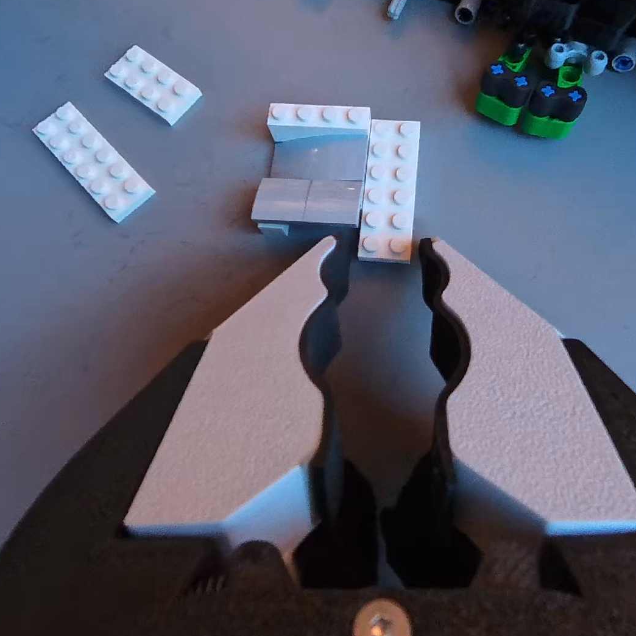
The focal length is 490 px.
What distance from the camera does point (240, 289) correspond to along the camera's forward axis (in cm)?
16.0

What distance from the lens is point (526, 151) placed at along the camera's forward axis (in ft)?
0.496

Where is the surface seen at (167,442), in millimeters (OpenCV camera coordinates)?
(-22, 19, 79)

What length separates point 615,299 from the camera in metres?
0.136

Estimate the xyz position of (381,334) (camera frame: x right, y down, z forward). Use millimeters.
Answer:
(20, 5, 148)

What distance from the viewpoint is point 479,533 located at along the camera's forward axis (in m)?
0.070

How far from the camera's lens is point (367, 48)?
0.171m

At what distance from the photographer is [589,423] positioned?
0.072 metres

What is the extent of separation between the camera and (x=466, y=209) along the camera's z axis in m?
0.151

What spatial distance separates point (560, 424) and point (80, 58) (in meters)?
0.205

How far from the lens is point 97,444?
0.081 m

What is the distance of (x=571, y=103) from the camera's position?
13.1cm

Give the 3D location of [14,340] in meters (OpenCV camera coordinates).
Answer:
(-0.092, 0.006, 0.170)
